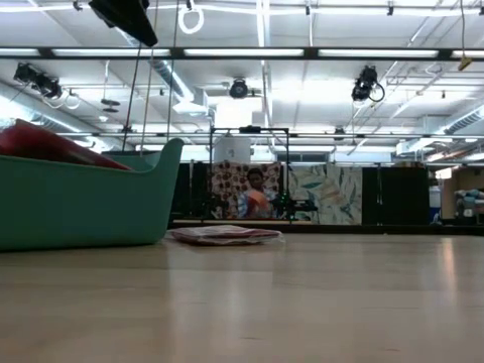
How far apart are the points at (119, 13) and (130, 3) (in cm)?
5.5
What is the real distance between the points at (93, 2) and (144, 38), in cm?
6.2
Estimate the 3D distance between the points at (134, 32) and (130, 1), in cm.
4.5
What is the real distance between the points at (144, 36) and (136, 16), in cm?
4.1
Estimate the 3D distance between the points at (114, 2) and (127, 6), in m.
0.010
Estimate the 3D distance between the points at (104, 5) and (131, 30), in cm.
3.8
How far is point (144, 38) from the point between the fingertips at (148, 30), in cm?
1.9
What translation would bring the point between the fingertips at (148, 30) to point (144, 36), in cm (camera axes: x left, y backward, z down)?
1.0, -1.7, -0.2
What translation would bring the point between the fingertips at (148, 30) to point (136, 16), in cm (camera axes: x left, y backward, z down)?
0.2, 2.3, -0.1
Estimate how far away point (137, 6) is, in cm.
27.6
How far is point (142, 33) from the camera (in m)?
0.317
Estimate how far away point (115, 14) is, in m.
0.319
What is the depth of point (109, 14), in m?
0.318
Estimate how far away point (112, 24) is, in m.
0.380
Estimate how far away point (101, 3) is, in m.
0.319
